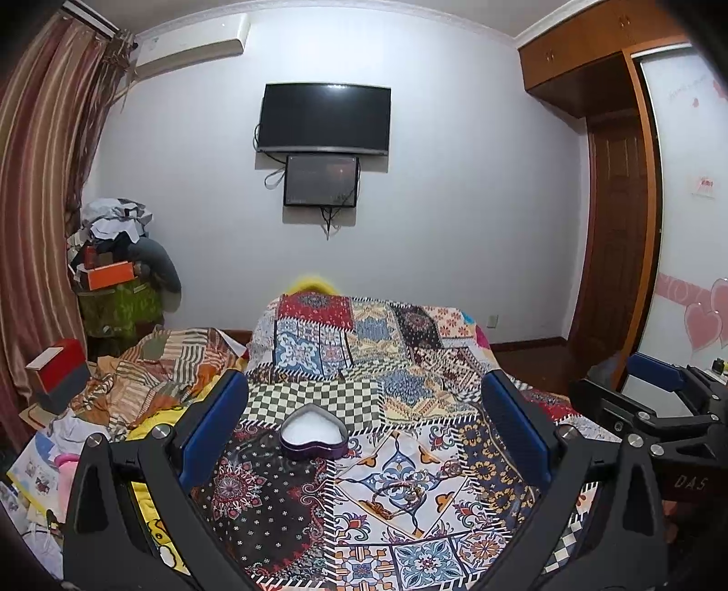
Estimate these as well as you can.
<question>Tell me which of pixel (493,231) and pixel (368,318) sits nearer to the lens.</question>
<answer>pixel (368,318)</answer>
<question>Could you figure out which of pixel (215,441) and pixel (186,272) is farther away?</question>
<answer>pixel (186,272)</answer>
<question>Measure the straight-line distance from pixel (368,318) to pixel (354,154). No need to be exact.</question>
<answer>approx. 1.0 m</answer>
<question>distance camera pixel (419,100)
No need to be exact.</question>
<answer>approx. 1.4 m</answer>
